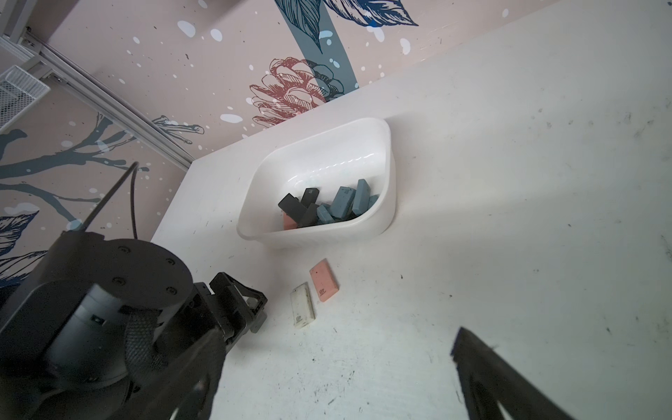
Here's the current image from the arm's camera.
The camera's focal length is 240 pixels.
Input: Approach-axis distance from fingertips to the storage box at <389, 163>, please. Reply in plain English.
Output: The forward offset of the storage box at <389, 163> from the gripper's fingertips along the gripper's axis is 202 mm.
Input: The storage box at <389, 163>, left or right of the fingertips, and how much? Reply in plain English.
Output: The side offset from the fingertips to the storage box at <389, 163> works out to 57 mm right.
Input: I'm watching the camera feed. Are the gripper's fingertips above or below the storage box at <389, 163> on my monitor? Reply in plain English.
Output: The gripper's fingertips appear below the storage box at <389, 163> in the picture.
